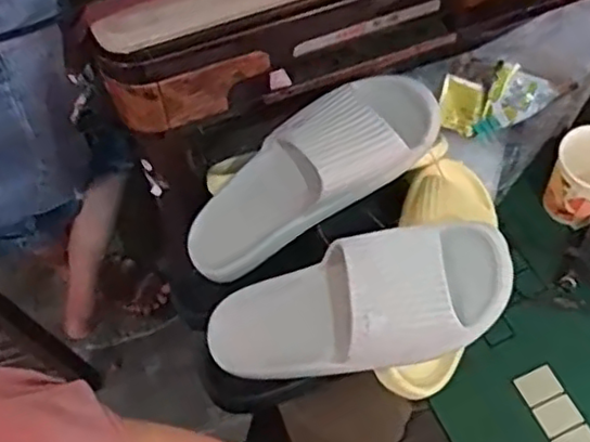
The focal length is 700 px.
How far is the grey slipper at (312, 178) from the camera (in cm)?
65.9
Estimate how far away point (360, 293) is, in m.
0.557
